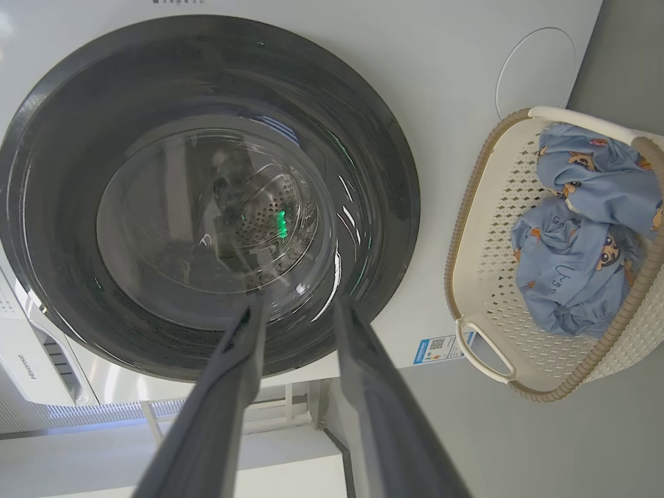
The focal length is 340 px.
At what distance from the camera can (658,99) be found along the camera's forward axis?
369 millimetres

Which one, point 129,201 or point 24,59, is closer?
point 24,59

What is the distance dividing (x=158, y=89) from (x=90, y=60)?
5.5 cm

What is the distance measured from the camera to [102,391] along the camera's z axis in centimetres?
51.4

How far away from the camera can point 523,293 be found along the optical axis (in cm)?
51.2

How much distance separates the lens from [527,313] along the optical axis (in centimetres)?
50.1

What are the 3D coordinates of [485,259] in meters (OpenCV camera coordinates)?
(0.215, 0.015, 0.515)

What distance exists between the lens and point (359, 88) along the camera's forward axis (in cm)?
32.6

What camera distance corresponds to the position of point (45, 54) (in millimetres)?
273

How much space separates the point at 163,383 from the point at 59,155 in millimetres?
391

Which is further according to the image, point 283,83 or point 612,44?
point 612,44

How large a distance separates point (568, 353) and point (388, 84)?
386 millimetres

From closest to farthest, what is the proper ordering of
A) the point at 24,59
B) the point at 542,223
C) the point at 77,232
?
the point at 24,59 < the point at 77,232 < the point at 542,223

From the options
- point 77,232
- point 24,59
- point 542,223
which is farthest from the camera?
point 542,223

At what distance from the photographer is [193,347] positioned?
0.482m

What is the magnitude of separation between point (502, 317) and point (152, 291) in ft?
1.577

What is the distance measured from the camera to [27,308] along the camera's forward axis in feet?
1.324

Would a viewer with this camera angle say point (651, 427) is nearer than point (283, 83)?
No

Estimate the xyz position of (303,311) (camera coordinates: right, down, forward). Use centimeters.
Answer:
(-4.1, 9.2, 50.0)

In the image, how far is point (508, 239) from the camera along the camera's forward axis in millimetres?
506

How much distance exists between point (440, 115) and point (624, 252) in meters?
0.228

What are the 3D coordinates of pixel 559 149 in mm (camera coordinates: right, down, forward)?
(232, -102, 377)

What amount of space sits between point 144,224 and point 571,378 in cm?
48.0
